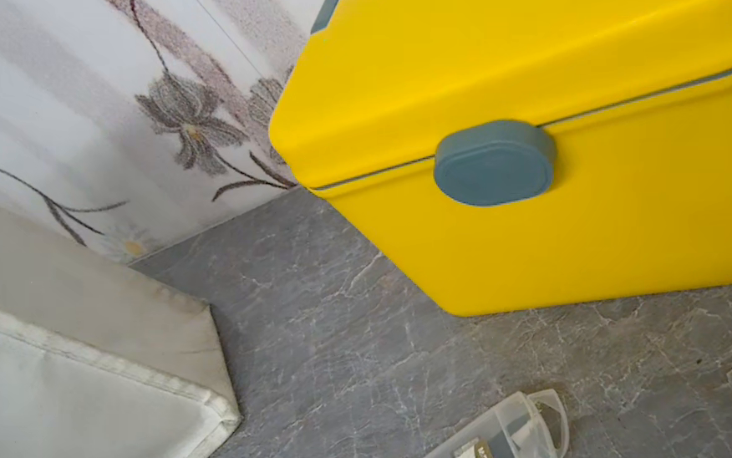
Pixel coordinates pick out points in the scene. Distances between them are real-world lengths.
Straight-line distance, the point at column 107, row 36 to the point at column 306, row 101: 33 centimeters.
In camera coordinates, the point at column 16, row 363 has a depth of 35 centimeters.
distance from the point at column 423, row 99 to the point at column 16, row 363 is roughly 27 centimeters
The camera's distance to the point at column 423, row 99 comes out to 22 centimeters.
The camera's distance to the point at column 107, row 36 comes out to 54 centimeters.
